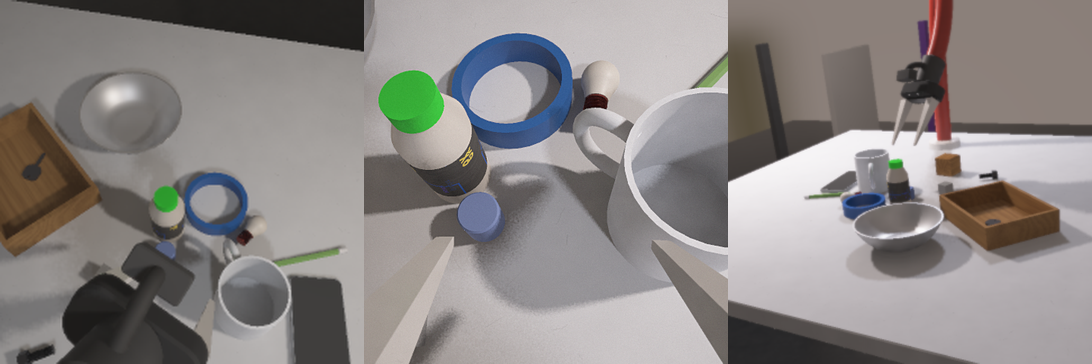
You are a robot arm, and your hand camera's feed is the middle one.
> Is the bottle leftward or rightward of the gripper?
Easy: left.
> by how far is the roll of tape above or below the gripper axis in the wrist cam image
Around 83 mm up, I think.
> So is the bulb left of the fingers, or right of them?
Should be right.
> Hey, is the hand aimed at the cylinder to within about 20 mm? (Y/N)
N.
> left/right distance from the fingertips to the roll of tape
Estimate: 25 mm left.
